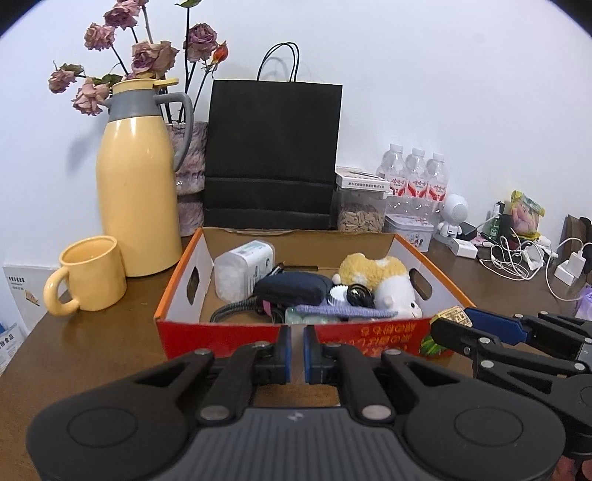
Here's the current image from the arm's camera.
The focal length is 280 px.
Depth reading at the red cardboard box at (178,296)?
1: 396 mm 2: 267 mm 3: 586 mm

2

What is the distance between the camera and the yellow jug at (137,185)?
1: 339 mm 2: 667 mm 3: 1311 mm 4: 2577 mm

1

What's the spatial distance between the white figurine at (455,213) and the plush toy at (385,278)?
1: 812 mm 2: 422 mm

2

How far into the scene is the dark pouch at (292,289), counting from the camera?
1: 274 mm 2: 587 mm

1

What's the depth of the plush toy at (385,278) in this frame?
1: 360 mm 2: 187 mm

1

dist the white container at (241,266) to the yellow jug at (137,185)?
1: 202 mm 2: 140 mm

1

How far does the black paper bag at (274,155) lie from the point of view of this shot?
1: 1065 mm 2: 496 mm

2

